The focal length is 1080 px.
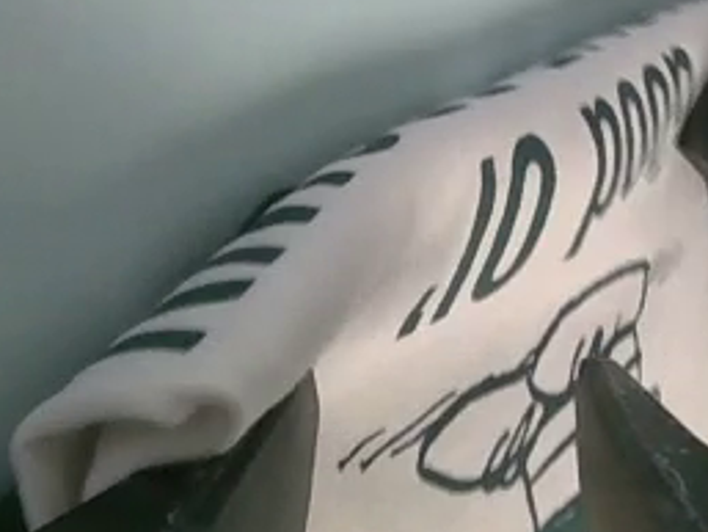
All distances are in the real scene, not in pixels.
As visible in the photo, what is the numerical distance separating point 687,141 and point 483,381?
0.340ft

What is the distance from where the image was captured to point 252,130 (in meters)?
0.146

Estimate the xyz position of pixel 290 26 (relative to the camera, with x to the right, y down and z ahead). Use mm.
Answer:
(-8, -32, 145)

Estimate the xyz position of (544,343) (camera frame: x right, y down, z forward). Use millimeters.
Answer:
(39, 15, 220)

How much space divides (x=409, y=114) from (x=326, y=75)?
0.097 ft

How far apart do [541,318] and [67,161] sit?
121mm

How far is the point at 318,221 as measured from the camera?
0.143 m

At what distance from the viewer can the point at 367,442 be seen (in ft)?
0.569

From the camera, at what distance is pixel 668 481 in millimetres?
97

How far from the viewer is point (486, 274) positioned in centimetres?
18.9

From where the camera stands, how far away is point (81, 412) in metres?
0.110

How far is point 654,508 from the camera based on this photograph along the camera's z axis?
0.096 metres

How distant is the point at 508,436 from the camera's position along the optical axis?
0.213 metres

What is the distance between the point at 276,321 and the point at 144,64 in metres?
0.033

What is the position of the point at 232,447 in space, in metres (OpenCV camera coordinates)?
(-0.012, 0.018, 0.112)

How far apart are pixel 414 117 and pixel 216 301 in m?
0.072

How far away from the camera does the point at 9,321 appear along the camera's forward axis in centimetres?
11.9

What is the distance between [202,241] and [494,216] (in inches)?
2.31
